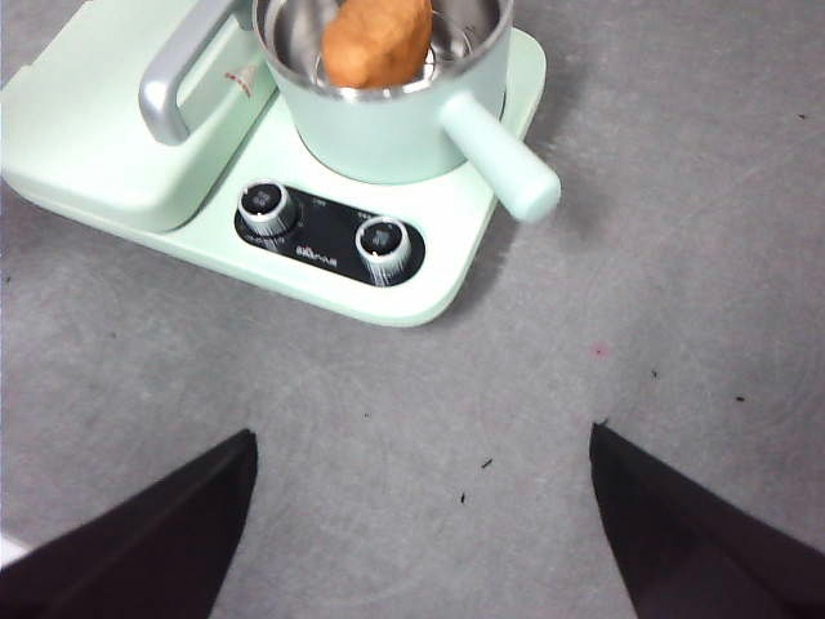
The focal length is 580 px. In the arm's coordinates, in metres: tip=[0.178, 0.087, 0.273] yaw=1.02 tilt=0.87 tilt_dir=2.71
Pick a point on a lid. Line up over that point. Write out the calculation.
Lid: pixel (81, 151)
Spot straight below the gripper: (482, 560)
Error right in the picture ≈ -0.252 m
Error up in the picture ≈ 0.244 m
Picture right, in the arm's axes = (cos(yaw), sin(yaw)) = (cos(1.02), sin(1.02)) = (0.523, 0.852)
Picture up, in the arm's axes = (-sin(yaw), cos(yaw)) = (-0.852, 0.523)
Move = error right × picture right + error up × picture up = -0.252 × (0.523, 0.852) + 0.244 × (-0.852, 0.523) = (-0.340, -0.087) m
Goal = tip + move = (0.178, 0.087) + (-0.340, -0.087) = (-0.162, 0.000) m
Distance to move = √((-0.340)² + (-0.087)²) = 0.351 m
Lined up already (within 0.02 m)? 0.351 ≥ 0.02, so no
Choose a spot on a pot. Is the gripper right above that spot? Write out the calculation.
Pot: pixel (400, 134)
Spot straight below the gripper: (482, 560)
Error right in the picture ≈ -0.035 m
Error up in the picture ≈ 0.225 m
Picture right, in the arm's axes = (cos(yaw), sin(yaw)) = (cos(1.02), sin(1.02)) = (0.523, 0.852)
Picture up, in the arm's axes = (-sin(yaw), cos(yaw)) = (-0.852, 0.523)
Move = error right × picture right + error up × picture up = -0.035 × (0.523, 0.852) + 0.225 × (-0.852, 0.523) = (-0.210, 0.088) m
Goal = tip + move = (0.178, 0.087) + (-0.210, 0.088) = (-0.032, 0.175) m
Distance to move = √((-0.210)² + 0.088²) = 0.228 m
Lined up (within 0.02 m)? 0.228 ≥ 0.02, so no
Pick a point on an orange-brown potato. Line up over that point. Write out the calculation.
Orange-brown potato: pixel (377, 41)
Spot straight below the gripper: (482, 560)
Error right in the picture ≈ -0.043 m
Error up in the picture ≈ 0.265 m
Picture right, in the arm's axes = (cos(yaw), sin(yaw)) = (cos(1.02), sin(1.02)) = (0.523, 0.852)
Picture up, in the arm's axes = (-sin(yaw), cos(yaw)) = (-0.852, 0.523)
Move = error right × picture right + error up × picture up = -0.043 × (0.523, 0.852) + 0.265 × (-0.852, 0.523) = (-0.248, 0.102) m
Goal = tip + move = (0.178, 0.087) + (-0.248, 0.102) = (-0.070, 0.189) m
Distance to move = √((-0.248)² + 0.102²) = 0.268 m
Lined up already (within 0.02 m)? 0.268 ≥ 0.02, so no
